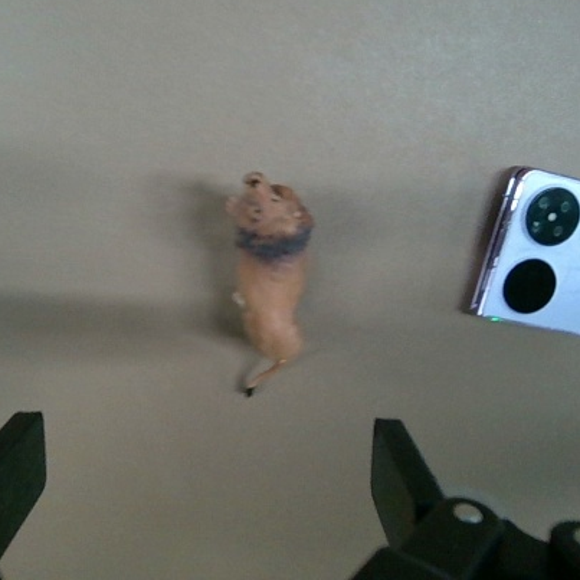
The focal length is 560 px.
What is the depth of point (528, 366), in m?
0.334
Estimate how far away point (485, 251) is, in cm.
31.4
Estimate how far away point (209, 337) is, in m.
0.307
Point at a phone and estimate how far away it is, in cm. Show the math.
Location: (562, 230)
Edge pixels: (534, 325), (577, 181)
Span in pixels = √((577 - 534)² + (325 - 181)²) = 150 px
Physical span ≈ 8.3 cm
Depth = focal length × physical span / span in pixels = 560 × 8.3 / 150 = 31.0 cm
